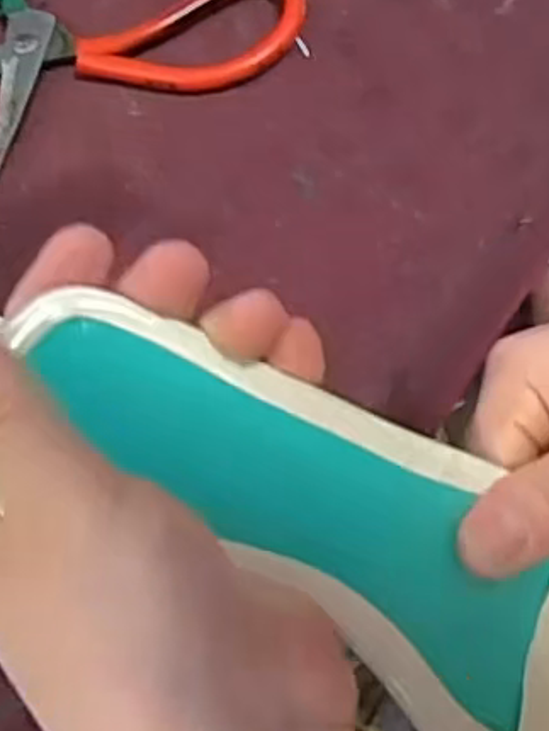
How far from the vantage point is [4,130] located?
0.416 metres

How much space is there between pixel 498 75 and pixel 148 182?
6.36 inches

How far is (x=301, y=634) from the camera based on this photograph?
21.4 centimetres

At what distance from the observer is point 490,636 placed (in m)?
0.259

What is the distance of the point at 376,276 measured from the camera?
37.9cm

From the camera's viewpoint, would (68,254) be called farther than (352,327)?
No

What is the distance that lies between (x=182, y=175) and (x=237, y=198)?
0.084 feet

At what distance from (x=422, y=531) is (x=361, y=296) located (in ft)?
0.452

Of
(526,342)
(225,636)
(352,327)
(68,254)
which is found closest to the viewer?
(225,636)

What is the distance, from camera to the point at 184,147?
16.46 inches

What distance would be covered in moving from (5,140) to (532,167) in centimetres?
22.0

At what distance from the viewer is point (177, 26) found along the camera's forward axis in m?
0.439

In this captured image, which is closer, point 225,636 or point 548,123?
point 225,636

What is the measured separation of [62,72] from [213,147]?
0.252 ft

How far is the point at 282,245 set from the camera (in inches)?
15.36

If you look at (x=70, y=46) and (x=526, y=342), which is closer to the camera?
(x=526, y=342)

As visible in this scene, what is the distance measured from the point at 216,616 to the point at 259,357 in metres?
0.068

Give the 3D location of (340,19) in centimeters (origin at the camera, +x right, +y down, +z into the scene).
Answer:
(3.1, -15.9, 44.1)

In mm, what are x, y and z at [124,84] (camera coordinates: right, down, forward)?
(-64, -123, 430)

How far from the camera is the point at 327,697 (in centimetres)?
20.8

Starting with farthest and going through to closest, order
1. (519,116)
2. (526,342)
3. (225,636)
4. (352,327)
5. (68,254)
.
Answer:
(519,116)
(352,327)
(526,342)
(68,254)
(225,636)

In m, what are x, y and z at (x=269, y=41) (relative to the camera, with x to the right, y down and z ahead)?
(-0.002, -0.141, 0.421)

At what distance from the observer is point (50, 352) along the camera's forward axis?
228 mm
